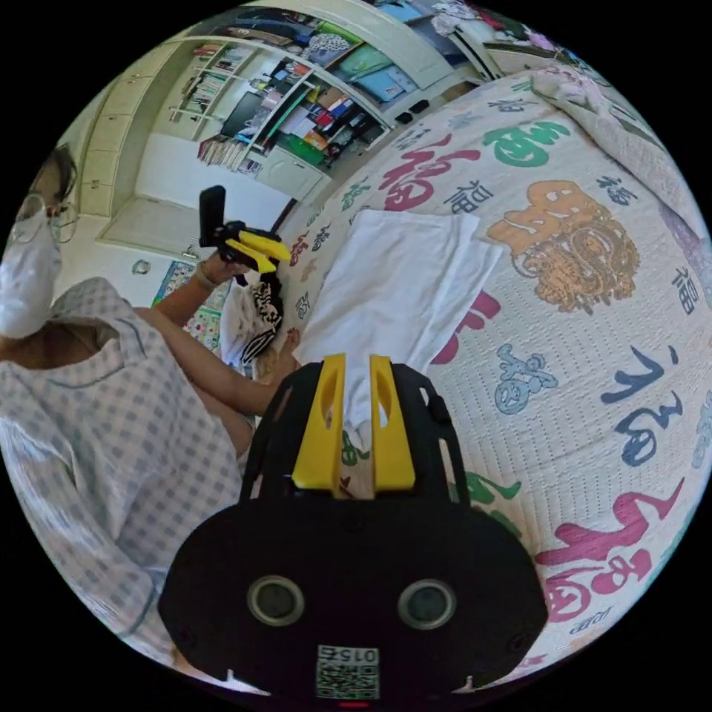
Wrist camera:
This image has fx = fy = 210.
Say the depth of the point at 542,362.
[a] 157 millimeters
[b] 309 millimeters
a
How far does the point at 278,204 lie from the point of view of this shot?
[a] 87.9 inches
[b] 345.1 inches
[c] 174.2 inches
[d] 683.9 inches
a
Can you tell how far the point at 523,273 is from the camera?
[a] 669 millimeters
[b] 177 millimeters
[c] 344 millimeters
b
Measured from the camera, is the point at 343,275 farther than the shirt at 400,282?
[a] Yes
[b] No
a
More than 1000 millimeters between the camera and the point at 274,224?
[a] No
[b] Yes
b
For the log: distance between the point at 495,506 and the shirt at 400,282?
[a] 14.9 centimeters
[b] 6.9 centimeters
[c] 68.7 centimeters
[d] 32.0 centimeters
d
